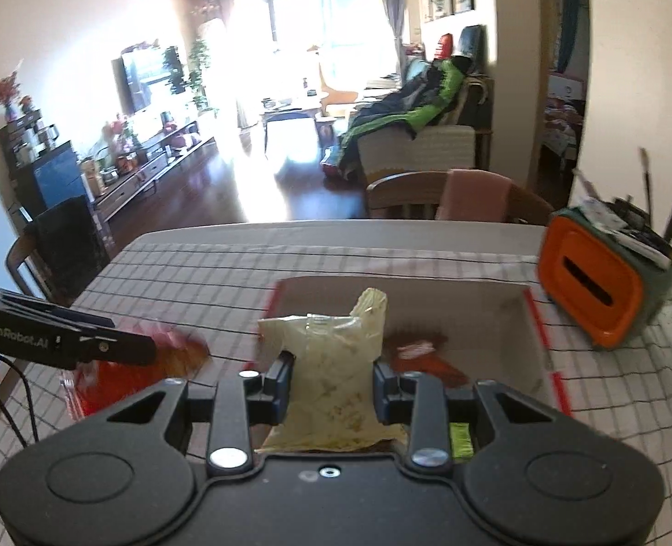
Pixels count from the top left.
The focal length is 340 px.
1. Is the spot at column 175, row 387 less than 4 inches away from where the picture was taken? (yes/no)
yes
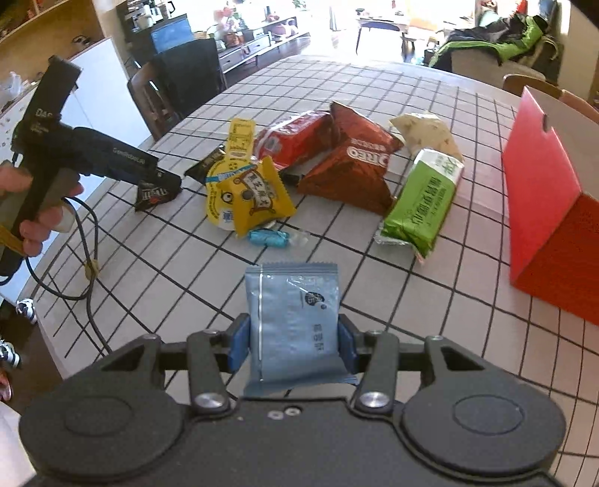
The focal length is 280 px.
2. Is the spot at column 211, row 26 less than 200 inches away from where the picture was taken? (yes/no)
yes
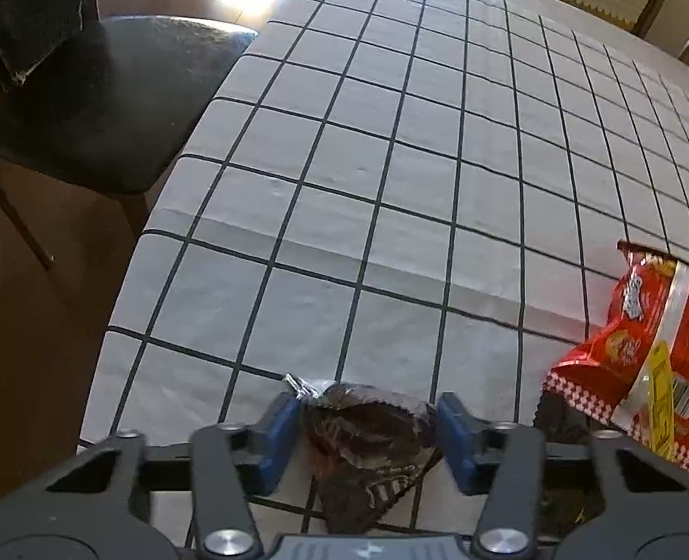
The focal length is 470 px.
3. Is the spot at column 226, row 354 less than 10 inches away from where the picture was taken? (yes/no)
yes
